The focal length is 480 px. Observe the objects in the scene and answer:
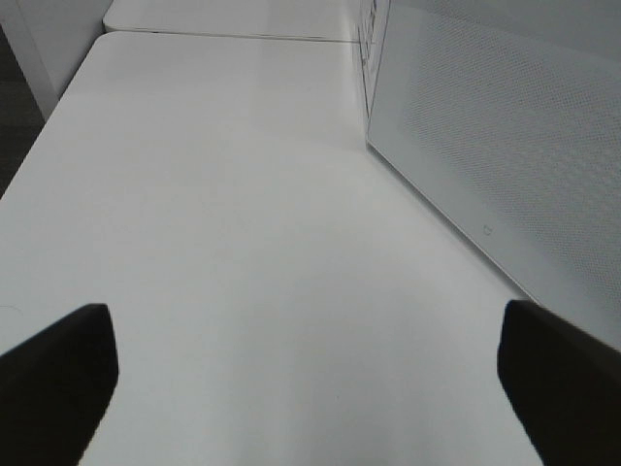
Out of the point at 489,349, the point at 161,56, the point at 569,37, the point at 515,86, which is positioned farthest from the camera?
the point at 161,56

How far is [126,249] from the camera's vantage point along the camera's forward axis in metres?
0.438

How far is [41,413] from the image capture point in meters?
0.089

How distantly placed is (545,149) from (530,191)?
3.8 cm

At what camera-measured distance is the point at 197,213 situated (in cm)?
46.8

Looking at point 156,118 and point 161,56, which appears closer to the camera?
point 156,118

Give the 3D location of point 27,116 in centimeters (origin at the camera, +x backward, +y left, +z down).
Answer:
(-152.7, 88.7, -30.3)

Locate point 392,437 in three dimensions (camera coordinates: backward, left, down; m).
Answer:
(-0.336, -0.058, 0.157)

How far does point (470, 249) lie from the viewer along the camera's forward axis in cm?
44.8

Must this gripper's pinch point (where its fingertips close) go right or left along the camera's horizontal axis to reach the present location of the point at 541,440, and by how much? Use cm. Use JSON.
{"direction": "right", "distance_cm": 5.0}

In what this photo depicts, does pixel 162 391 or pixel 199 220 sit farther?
pixel 199 220

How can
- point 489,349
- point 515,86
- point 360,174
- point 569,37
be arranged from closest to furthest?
point 569,37 < point 515,86 < point 489,349 < point 360,174

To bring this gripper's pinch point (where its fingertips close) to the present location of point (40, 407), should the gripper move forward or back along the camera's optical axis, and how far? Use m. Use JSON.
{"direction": "back", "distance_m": 0.032}

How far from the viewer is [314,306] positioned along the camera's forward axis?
1.323 feet

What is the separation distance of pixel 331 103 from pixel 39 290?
1.220ft

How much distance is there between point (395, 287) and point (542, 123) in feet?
0.574

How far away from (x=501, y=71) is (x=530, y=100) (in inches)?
1.23

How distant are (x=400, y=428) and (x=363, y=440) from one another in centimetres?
2.8

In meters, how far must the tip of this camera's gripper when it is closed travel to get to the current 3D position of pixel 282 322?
0.279

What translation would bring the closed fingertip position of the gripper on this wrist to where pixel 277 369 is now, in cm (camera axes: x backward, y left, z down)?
(-24.5, 2.3, 8.8)

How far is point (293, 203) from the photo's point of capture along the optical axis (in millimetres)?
480

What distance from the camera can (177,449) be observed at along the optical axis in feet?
1.075

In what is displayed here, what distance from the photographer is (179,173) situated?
0.505m

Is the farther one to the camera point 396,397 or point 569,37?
point 396,397

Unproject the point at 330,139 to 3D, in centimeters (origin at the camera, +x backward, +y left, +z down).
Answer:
(-54.5, -2.5, -8.3)

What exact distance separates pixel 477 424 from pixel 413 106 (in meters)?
0.276

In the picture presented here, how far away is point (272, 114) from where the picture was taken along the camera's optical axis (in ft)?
1.881
